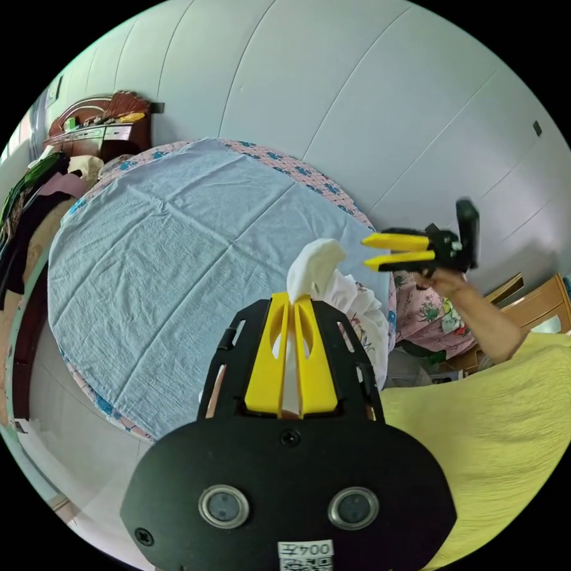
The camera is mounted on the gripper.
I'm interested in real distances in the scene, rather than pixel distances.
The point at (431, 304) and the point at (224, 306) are 1596 mm apart.
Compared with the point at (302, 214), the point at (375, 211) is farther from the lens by 567 mm.
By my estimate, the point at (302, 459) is 37 mm from the camera.
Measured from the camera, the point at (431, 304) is 1220 mm away.
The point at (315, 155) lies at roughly 1158 mm from the camera.
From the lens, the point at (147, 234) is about 513 mm away.
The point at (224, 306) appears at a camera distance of 503 mm.
